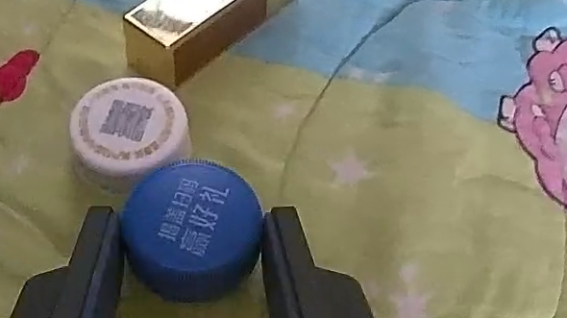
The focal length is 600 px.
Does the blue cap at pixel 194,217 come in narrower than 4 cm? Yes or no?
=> Yes.
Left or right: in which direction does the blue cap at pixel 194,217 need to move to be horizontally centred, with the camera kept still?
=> right
